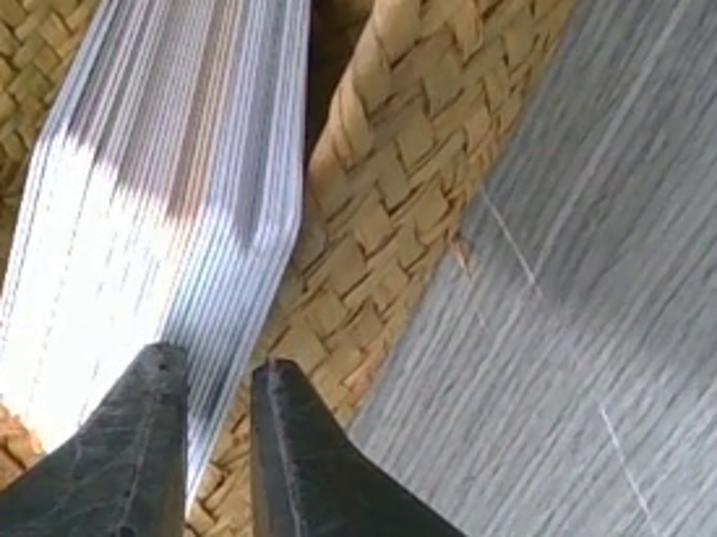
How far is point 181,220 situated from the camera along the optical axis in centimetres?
13.8

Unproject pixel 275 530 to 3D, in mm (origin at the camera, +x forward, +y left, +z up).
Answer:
(97, 7, -22)

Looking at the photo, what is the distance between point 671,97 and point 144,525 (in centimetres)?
12.0

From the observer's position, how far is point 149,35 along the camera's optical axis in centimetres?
16.9

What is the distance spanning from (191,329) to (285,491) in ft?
0.16

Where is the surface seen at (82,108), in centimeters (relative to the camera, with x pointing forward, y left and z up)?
(15.1, 3.8, 2.2)

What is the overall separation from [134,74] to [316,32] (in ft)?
0.19

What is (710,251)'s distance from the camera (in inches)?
7.30

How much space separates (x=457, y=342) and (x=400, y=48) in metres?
0.09

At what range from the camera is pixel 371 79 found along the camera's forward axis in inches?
5.34

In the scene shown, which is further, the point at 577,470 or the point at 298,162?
the point at 577,470

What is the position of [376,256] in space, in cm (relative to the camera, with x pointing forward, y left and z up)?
(17.4, -0.2, 0.2)

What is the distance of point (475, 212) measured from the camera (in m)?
0.20

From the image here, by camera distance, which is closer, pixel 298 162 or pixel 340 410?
pixel 298 162

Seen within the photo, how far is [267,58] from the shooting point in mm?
167

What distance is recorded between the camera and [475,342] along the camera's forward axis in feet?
0.71

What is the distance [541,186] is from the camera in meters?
0.20

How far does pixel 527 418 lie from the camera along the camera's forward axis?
21.5 centimetres

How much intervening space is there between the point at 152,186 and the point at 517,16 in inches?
2.13

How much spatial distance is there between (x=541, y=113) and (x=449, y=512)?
0.09 meters
